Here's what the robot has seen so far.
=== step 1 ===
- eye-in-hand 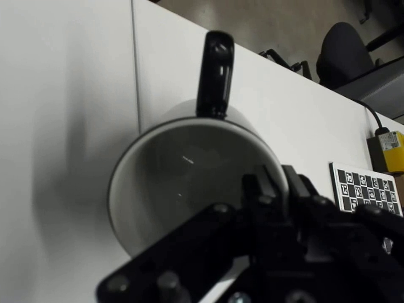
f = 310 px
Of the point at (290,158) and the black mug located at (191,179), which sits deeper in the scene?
The point at (290,158)

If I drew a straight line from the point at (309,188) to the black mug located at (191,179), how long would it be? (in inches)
3.7 inches

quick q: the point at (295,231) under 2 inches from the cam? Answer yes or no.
No

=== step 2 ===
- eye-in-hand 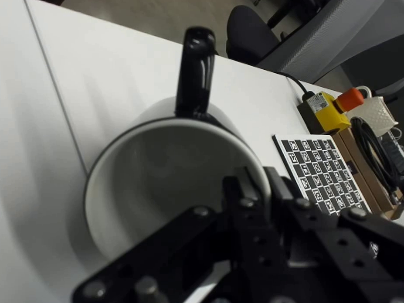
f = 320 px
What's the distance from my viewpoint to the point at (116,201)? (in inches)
6.9 inches

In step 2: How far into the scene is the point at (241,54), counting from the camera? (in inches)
51.3 inches

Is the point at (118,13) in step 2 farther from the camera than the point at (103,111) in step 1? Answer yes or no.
Yes

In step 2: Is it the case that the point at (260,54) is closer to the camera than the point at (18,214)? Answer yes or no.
No

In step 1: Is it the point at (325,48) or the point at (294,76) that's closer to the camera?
The point at (294,76)

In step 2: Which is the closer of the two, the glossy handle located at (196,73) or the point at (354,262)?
The point at (354,262)

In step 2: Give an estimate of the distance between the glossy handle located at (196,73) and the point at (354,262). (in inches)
3.9 inches

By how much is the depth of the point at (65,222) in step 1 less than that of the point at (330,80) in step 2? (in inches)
124.2 inches

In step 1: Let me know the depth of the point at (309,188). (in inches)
5.6 inches

